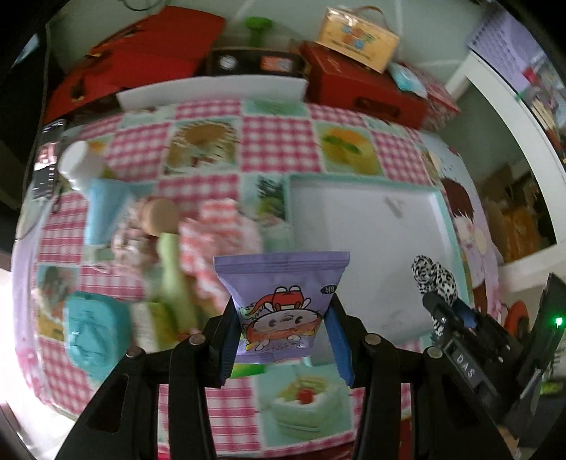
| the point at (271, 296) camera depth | 3.9 inches |
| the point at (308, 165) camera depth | 12.3 inches |
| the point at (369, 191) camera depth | 12.3 inches |
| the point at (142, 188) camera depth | 10.2 inches |
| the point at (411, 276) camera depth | 11.0 inches |
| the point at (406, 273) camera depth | 11.0 inches |
